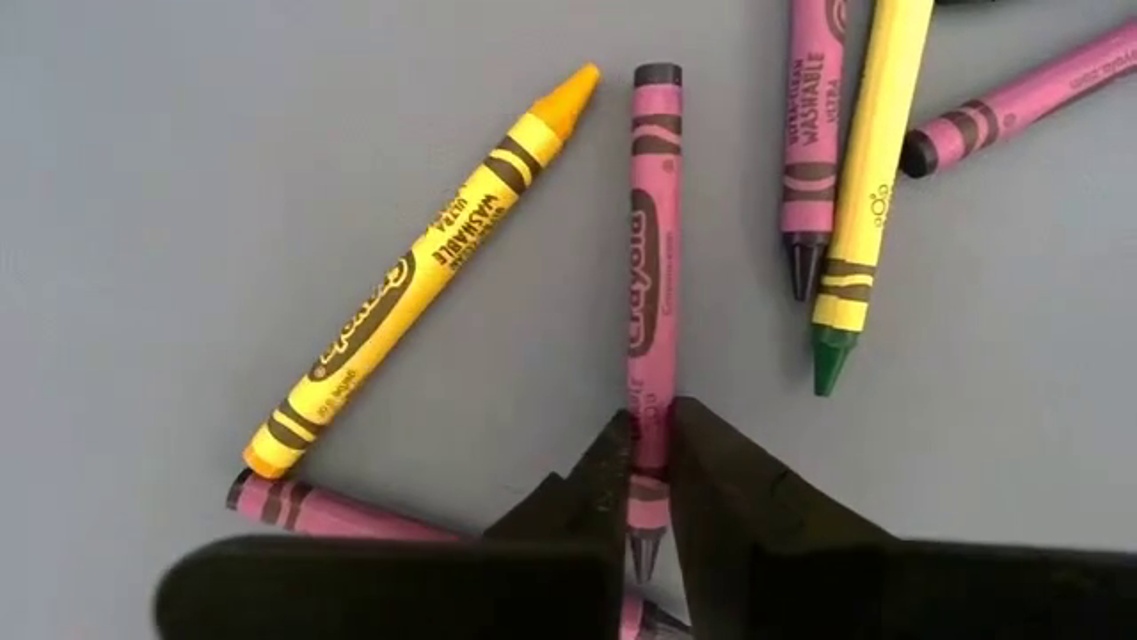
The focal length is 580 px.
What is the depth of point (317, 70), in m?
0.100
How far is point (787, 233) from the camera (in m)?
0.099
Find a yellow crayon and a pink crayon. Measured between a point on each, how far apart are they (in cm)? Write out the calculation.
Yellow crayon: at (523, 153), depth ≈ 9.5 cm
Pink crayon: at (992, 118), depth ≈ 9.5 cm
Gap across the image ≈ 7.8 cm
Depth gap = 9.5 - 9.5 = 0.0 cm
Straight-line distance = sqrt(gap across the image^2 + depth gap^2) = sqrt(7.8^2 + 0.0^2) = 7.8 cm
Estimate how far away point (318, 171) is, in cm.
10.3
